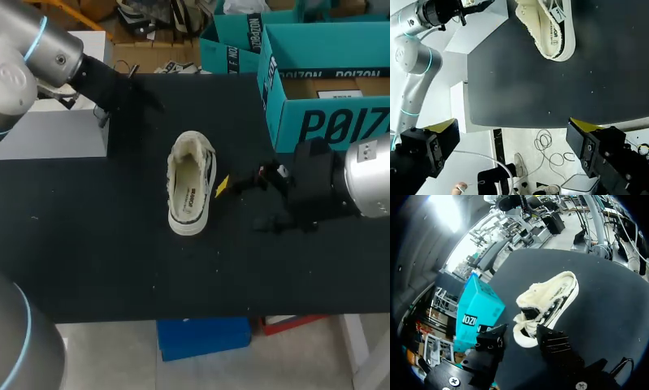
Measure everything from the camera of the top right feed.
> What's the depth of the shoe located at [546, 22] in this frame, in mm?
Maybe 316 millimetres.
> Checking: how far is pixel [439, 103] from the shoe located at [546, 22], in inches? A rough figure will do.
Close to 57 inches.
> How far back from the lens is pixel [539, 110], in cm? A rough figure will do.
Pixel [539, 110] sits about 39 centimetres away.
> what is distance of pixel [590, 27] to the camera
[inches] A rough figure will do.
About 11 inches.
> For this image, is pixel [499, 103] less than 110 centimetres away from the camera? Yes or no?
yes
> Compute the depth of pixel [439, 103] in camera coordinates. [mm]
It's 1400 millimetres away.
